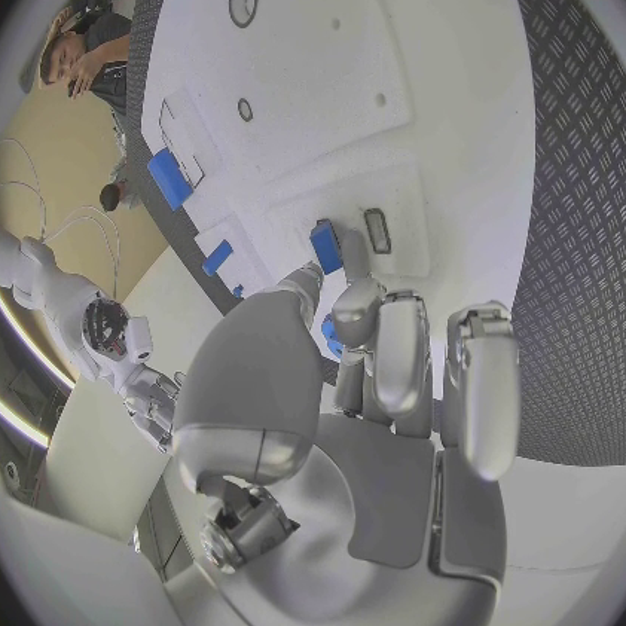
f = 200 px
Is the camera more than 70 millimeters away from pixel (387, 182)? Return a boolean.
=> True
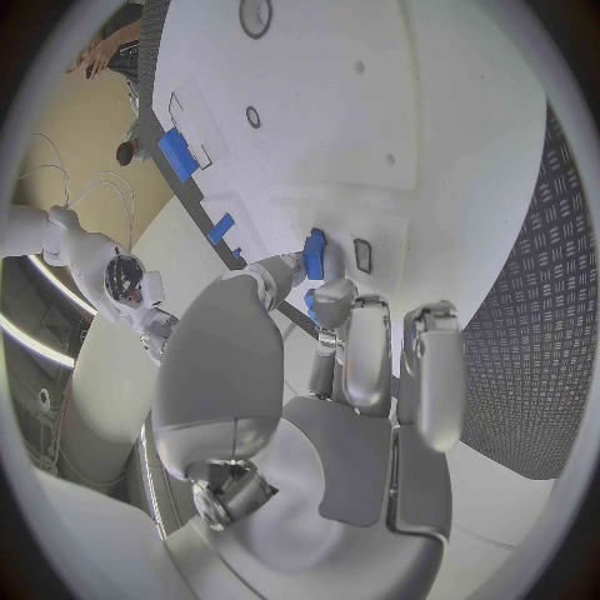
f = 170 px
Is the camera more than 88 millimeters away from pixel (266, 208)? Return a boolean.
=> True
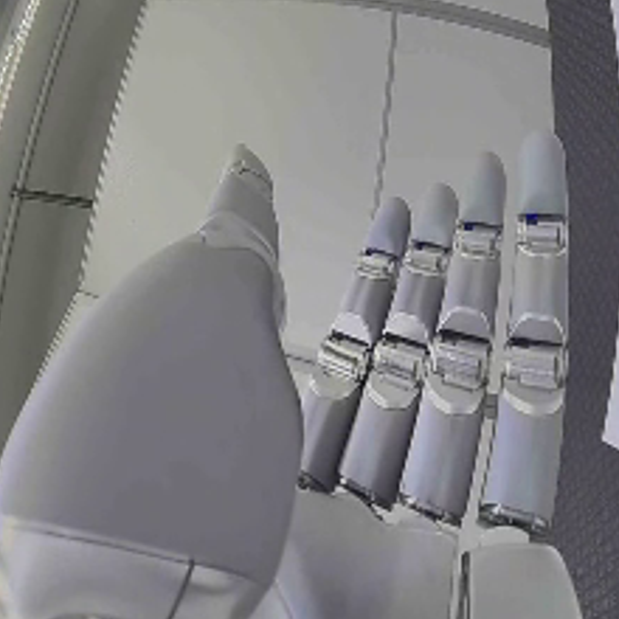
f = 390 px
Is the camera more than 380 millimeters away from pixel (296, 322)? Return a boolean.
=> True
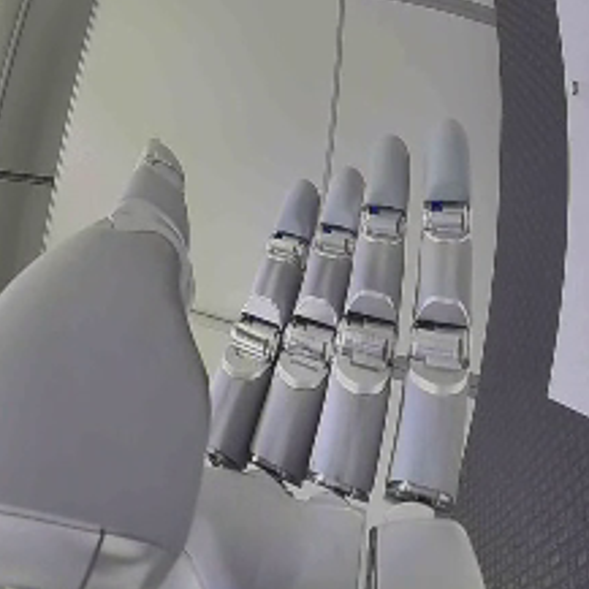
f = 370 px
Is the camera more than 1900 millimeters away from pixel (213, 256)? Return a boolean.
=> False
